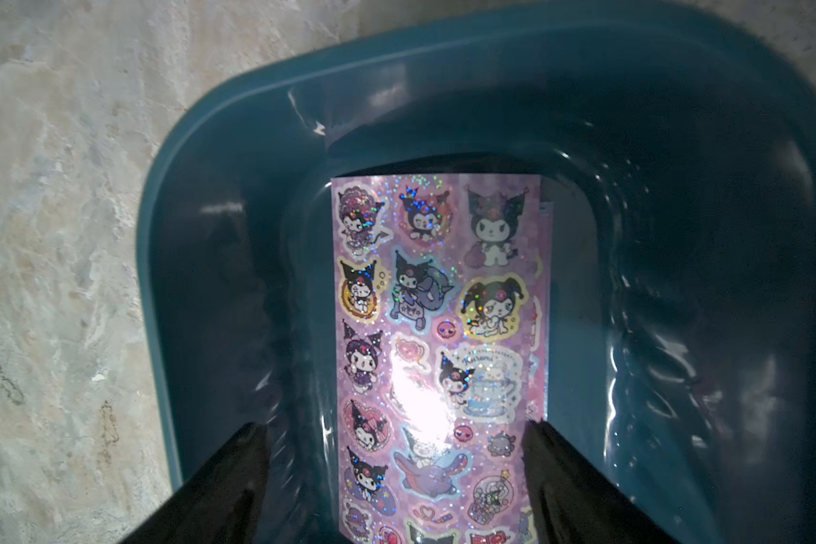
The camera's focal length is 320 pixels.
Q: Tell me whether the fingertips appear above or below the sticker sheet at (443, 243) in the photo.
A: Below.
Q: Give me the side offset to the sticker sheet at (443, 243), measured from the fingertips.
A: Right: 2.0 cm.
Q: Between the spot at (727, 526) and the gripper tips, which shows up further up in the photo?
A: The gripper tips.
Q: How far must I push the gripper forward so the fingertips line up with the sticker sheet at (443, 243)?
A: ~5.0 cm.
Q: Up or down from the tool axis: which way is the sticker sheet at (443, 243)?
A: Up.
